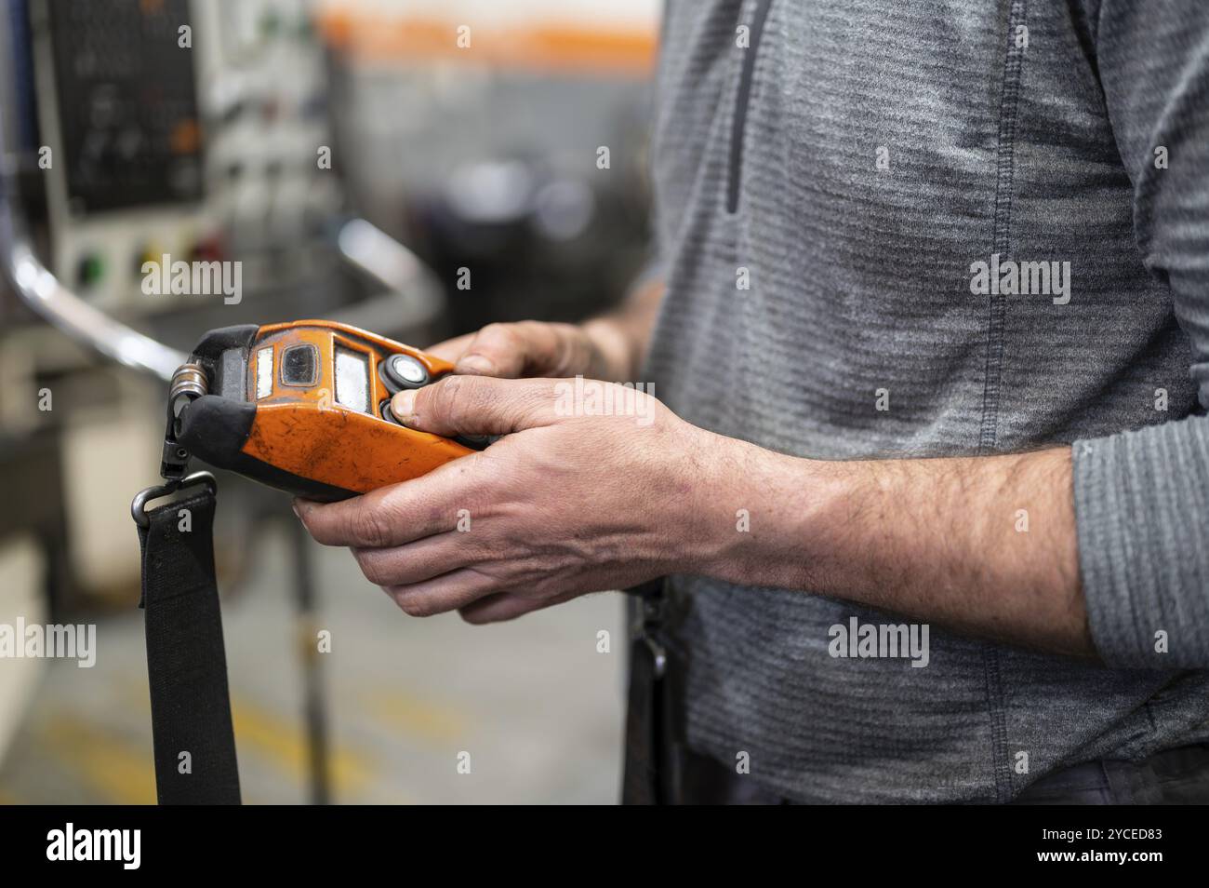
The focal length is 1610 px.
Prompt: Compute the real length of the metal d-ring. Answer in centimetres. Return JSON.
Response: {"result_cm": 4.3}

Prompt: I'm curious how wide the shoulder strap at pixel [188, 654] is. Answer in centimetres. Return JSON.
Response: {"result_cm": 3.8}

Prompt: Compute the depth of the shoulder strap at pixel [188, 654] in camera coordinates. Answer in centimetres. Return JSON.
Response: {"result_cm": 81.3}

